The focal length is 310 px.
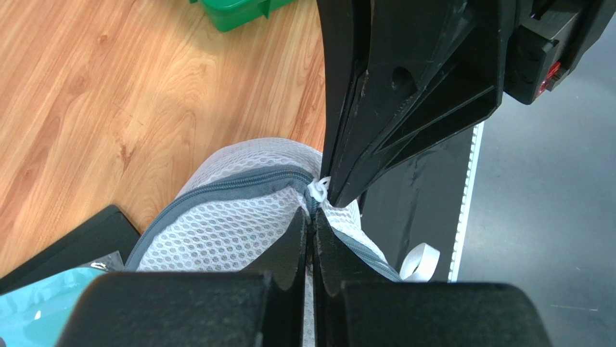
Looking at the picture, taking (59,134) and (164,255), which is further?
(59,134)

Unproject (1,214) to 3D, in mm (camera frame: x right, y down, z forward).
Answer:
(-248, 30, 247)

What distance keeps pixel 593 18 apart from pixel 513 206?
362mm

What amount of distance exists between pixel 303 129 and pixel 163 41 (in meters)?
0.159

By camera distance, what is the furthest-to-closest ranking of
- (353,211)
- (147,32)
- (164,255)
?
(147,32), (353,211), (164,255)

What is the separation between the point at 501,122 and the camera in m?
0.392

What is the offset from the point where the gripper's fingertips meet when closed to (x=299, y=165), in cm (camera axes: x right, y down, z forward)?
(-0.6, -2.4, 0.4)

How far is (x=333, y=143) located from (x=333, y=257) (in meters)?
0.048

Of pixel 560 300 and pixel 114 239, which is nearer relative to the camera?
pixel 114 239

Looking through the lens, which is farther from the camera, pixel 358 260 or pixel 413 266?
pixel 413 266

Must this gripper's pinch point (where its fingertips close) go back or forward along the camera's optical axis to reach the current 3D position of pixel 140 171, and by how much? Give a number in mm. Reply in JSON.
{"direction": "forward", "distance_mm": 128}

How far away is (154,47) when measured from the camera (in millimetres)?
295

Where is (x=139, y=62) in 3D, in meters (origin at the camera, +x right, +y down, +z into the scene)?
(-0.162, -0.106, 0.290)

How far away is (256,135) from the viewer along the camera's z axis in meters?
0.310

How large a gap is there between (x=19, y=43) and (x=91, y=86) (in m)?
0.065

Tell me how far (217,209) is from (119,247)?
0.163 m

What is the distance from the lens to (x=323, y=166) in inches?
5.33

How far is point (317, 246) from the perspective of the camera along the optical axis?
9.9cm

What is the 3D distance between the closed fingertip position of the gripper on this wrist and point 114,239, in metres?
0.199

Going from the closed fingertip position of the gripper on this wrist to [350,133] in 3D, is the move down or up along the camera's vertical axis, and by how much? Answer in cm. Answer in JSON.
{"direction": "up", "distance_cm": 3.4}

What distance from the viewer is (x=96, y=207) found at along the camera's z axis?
10.42 inches

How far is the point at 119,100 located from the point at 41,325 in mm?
191

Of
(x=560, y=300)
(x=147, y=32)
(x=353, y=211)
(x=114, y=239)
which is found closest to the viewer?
(x=353, y=211)

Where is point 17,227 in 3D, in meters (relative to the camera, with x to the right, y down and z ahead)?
(-0.237, 0.041, 0.249)

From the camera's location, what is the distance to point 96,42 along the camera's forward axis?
11.11 inches

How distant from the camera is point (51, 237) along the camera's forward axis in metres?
0.253

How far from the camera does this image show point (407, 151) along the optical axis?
0.443 feet
